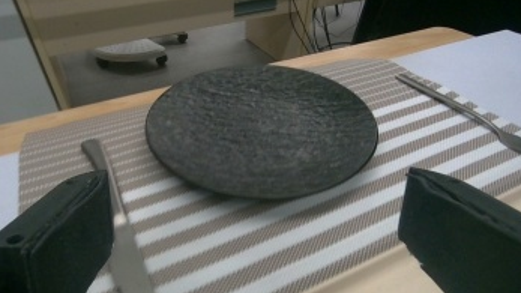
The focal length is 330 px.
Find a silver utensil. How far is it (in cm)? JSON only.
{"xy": [126, 265], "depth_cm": 20.9}
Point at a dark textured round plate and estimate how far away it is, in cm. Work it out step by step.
Position in the image: (262, 131)
Opposite edges: (146, 132), (377, 132)
Span in pixels = 377 - 146 = 231 px
Actual span ≈ 19.8 cm
Distance from the camera = focal length · actual span / span in pixels = 330 · 19.8 / 231 = 28.3 cm
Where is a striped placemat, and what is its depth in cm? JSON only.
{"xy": [239, 253], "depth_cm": 21.7}
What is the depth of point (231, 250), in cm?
21.8
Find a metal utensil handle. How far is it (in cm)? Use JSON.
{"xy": [93, 149], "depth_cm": 29.7}
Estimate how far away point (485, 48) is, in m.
0.455
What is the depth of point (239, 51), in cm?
189.7
